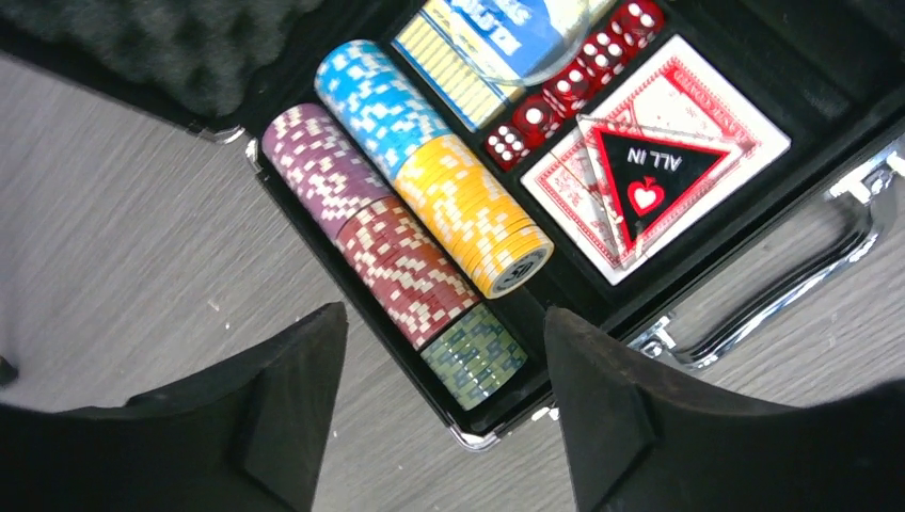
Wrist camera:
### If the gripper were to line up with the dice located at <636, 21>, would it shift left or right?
Right, that's it.

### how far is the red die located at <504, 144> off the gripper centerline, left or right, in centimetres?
For the red die located at <504, 144>: 2.8 centimetres to the right.

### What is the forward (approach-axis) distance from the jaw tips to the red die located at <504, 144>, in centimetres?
Around 9.7 centimetres forward.

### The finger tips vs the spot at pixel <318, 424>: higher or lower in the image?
In the image, the finger tips appear higher than the spot at pixel <318, 424>.

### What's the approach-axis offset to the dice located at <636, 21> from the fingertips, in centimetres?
The dice located at <636, 21>: 12.3 centimetres.

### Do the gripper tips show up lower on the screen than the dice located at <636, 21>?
Yes.

